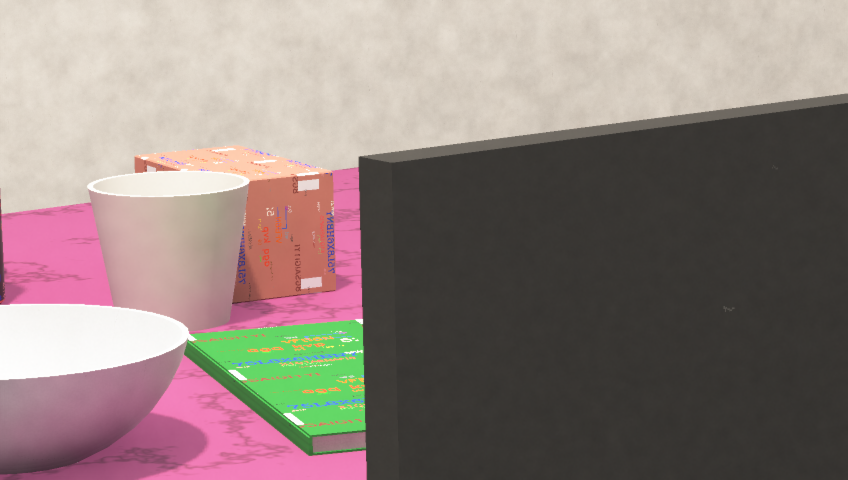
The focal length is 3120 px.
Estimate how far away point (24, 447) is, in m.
1.42
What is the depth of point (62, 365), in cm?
154.7
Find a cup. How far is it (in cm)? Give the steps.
Position in the image: (172, 242)
Edge pixels: (102, 251), (238, 251)
Apparent size = 238 − 102 = 136 px
Actual size ≈ 7.7 cm
Depth = focal length × actual size / apparent size = 3120 × 7.7 / 136 = 176.6 cm
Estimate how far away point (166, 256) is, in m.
1.74
